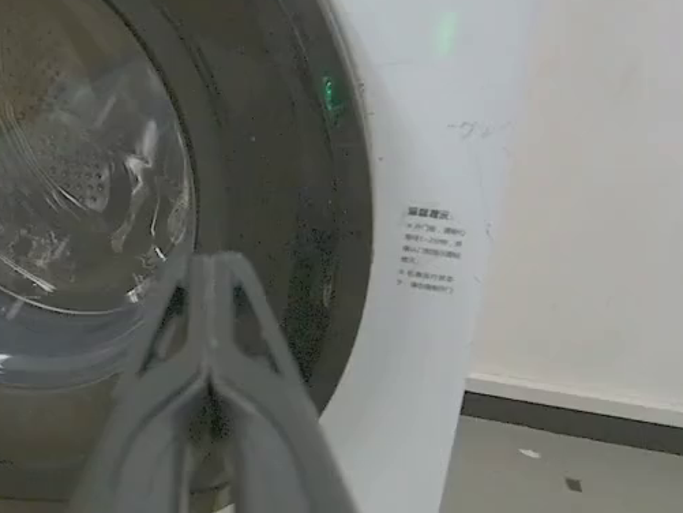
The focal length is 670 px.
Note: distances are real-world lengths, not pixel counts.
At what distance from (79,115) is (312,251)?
187mm

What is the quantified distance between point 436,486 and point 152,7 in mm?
320

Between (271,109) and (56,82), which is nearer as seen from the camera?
(271,109)

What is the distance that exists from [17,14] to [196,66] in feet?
0.462

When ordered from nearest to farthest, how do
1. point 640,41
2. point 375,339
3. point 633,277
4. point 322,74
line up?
point 322,74 < point 375,339 < point 640,41 < point 633,277

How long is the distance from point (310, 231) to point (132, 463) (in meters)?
0.263

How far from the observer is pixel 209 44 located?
31.1 centimetres

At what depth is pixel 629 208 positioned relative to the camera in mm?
866

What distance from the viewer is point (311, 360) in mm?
349

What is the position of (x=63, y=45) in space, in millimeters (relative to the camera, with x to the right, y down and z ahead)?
(-166, -128, 375)

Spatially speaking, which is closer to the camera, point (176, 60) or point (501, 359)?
point (176, 60)

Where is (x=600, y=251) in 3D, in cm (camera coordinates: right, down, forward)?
(30.7, -0.7, 89.0)

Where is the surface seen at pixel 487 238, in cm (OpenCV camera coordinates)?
(7.0, -0.9, 35.5)

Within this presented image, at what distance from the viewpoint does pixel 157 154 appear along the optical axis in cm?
40.0

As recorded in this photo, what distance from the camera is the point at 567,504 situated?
89.3cm

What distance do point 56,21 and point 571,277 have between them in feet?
2.367

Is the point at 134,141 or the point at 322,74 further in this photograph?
the point at 134,141

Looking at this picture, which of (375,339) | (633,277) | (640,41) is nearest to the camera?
(375,339)

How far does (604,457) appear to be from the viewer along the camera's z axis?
97.9 centimetres

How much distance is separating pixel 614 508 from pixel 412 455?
589 millimetres

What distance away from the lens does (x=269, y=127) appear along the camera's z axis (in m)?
0.319

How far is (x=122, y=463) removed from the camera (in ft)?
0.227

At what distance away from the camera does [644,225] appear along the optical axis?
2.863 feet
